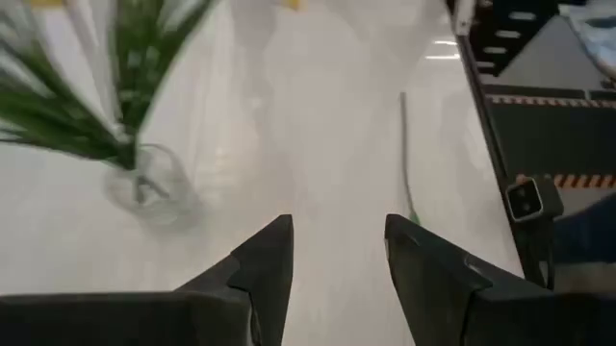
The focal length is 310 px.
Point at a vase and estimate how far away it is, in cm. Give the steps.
Pixel: (161, 210)
Edge pixels: (132, 213), (183, 171)
Span in the image = sqrt((183 - 132)^2 + (213 - 171)^2) = 66 px
Real span ≈ 7.4 cm
Distance from the camera = focal length * real span / span in the image = 310 * 7.4 / 66 = 34.8 cm
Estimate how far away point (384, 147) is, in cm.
42.7
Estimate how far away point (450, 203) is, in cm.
40.2
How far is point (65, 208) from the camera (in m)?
0.349
